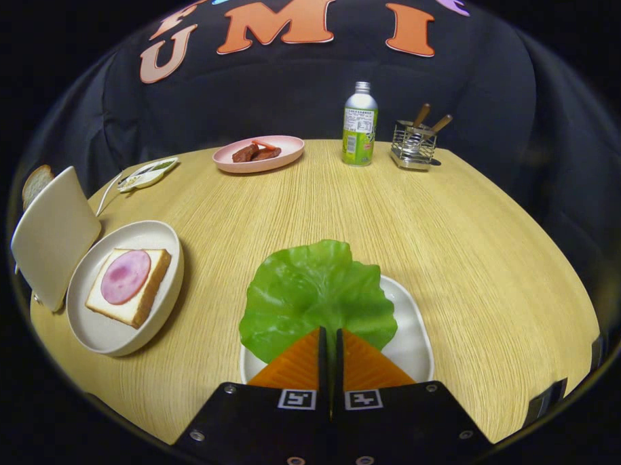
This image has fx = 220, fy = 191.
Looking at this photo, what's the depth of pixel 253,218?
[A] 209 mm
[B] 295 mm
[B]
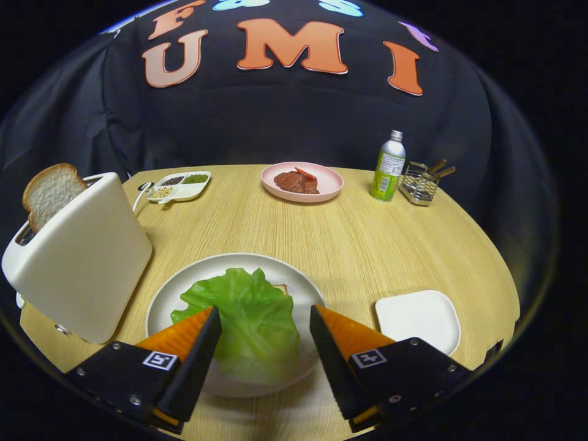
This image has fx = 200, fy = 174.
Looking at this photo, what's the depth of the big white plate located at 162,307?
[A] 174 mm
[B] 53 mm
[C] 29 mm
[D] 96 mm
[A]
